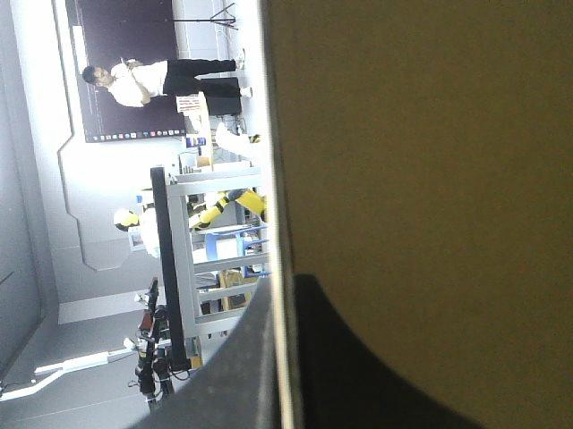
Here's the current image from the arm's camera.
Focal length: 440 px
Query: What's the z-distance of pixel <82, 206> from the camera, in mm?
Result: 5108
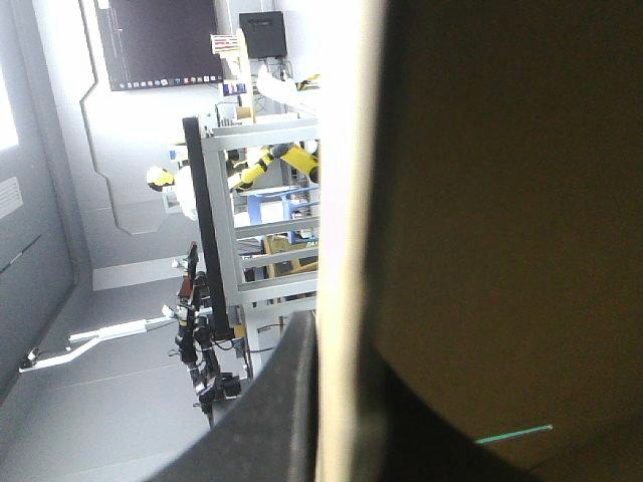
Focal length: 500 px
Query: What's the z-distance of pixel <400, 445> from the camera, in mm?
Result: 65
